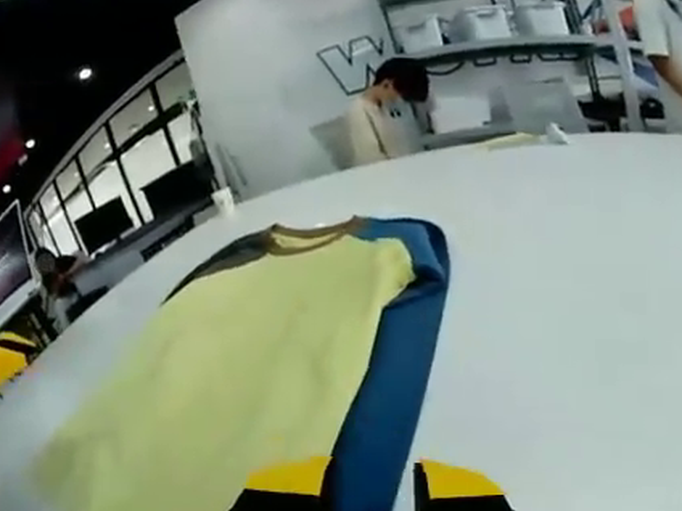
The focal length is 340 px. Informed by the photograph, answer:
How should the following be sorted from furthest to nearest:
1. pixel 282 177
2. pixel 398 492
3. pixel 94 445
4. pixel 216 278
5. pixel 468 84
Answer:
pixel 282 177, pixel 468 84, pixel 216 278, pixel 94 445, pixel 398 492

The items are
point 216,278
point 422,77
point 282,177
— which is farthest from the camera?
point 282,177

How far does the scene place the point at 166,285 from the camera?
565 millimetres

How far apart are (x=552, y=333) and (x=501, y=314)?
4.1 cm

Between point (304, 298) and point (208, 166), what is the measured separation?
2.644 meters

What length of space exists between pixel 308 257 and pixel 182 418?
24.9cm

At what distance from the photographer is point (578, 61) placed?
6.210ft

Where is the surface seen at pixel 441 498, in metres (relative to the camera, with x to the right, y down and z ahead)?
(0.026, 0.063, 0.069)

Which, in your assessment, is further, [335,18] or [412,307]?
[335,18]

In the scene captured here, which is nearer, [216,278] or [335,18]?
[216,278]

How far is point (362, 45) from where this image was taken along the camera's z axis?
2.370 metres

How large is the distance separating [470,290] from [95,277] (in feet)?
9.590

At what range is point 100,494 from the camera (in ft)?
0.480

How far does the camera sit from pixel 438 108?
6.787 feet

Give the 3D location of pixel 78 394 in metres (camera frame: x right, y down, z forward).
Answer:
(-0.324, 0.151, 0.297)

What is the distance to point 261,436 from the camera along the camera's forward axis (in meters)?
0.168

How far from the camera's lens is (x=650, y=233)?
0.761 ft

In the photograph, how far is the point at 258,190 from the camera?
2.881 m

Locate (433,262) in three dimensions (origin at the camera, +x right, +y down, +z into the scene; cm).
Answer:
(7.5, 0.5, 26.9)

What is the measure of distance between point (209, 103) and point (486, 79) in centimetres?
226.2

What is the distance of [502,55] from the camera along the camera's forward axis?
2072 millimetres

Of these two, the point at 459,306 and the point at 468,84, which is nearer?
the point at 459,306

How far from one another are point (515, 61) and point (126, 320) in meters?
2.846
